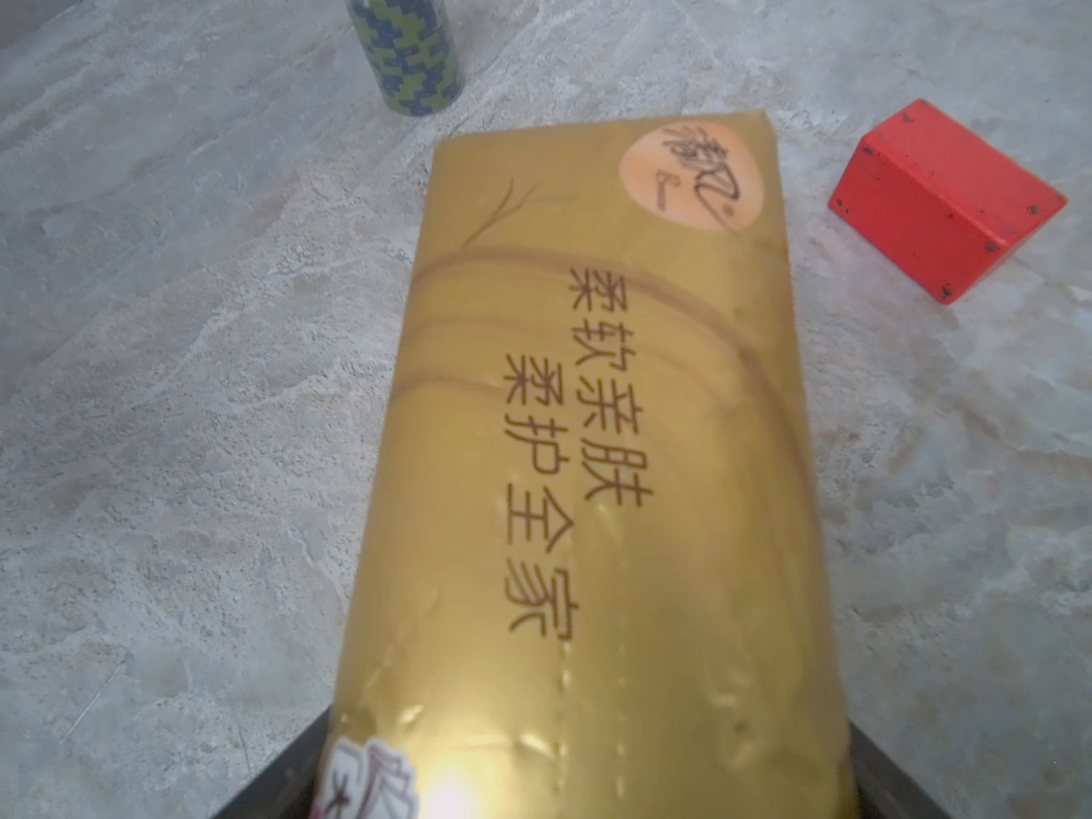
For the red block and the small patterned can, which is farther from the camera?
Answer: the small patterned can
What's the length of the vector from the small patterned can seen at (409, 53) to the red block seen at (945, 198) in centimetres?
Answer: 22.2cm
I'm curious how long the red block is. Give it in centimetres.
Answer: 5.8cm
